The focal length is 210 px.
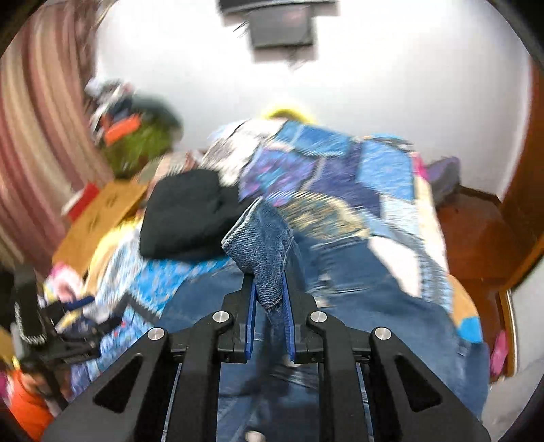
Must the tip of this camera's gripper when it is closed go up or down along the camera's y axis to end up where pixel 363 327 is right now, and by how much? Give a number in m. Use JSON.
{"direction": "down", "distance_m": 0.095}

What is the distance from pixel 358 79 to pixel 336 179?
3.064 feet

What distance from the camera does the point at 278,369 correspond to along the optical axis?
0.626 feet

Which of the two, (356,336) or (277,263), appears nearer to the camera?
(356,336)

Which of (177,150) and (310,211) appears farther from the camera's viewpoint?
(177,150)

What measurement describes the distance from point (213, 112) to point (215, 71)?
323 mm

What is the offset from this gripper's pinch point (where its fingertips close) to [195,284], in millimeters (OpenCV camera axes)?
(-132, 76, 239)

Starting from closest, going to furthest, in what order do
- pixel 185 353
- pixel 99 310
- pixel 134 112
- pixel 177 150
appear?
1. pixel 185 353
2. pixel 99 310
3. pixel 134 112
4. pixel 177 150

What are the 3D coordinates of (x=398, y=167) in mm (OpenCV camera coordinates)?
(437, -190, 572)

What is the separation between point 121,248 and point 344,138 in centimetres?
74.0

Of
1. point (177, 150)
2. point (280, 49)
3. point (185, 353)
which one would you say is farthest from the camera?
point (177, 150)

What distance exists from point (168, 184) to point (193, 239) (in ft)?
0.708

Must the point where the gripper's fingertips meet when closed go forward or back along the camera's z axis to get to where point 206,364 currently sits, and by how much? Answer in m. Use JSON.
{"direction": "back", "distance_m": 0.075}

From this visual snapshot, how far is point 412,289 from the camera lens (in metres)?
0.244

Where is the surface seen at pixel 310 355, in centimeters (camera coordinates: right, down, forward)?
(1.6, 4.7, 6.4)

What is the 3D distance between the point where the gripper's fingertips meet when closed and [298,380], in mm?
140

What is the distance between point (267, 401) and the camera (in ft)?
0.546

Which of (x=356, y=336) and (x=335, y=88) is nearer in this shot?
(x=356, y=336)

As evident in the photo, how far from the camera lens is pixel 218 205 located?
0.501 meters

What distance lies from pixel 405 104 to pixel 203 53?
4.550 ft

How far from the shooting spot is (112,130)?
3.363 feet

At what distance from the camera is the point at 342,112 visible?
1158mm

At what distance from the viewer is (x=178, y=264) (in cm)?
44.2

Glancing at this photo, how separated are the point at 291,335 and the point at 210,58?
157.7 cm

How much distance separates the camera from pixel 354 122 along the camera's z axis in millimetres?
1179

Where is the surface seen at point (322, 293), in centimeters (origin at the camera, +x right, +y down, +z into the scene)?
(8.1, 9.8, 28.3)

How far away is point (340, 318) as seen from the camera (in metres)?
0.245
